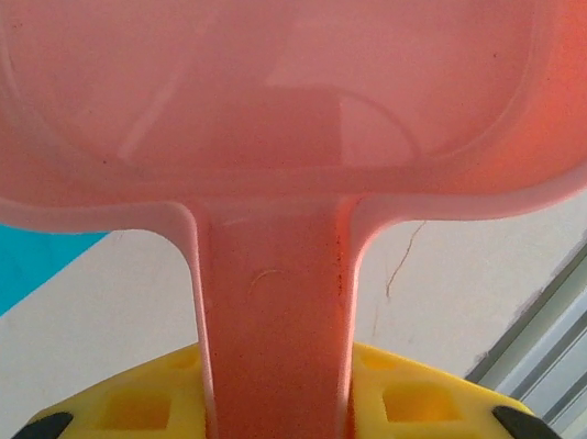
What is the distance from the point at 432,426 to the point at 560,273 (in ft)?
0.506

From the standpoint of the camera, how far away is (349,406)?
7.4 centimetres

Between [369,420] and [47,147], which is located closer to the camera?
[369,420]

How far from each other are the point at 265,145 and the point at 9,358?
13.7 centimetres

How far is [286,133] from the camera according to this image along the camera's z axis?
0.097m

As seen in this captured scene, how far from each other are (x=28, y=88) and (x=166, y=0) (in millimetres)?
36

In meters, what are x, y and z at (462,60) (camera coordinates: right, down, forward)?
(0.038, -0.035, 0.096)

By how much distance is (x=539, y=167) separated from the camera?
0.238 feet

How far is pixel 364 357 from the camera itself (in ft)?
0.277

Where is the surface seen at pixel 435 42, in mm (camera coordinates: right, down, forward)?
(32, -40, 96)

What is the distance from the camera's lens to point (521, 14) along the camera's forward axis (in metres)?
0.093

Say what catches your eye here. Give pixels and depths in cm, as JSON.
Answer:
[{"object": "pink dustpan", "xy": [275, 72], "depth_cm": 9.5}]

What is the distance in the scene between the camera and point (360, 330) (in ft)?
0.599

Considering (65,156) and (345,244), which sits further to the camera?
(65,156)

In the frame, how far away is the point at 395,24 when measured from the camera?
9.5 cm

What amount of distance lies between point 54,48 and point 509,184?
3.77 inches

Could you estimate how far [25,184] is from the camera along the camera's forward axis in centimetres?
7.4

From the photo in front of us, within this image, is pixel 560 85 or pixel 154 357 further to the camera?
pixel 154 357
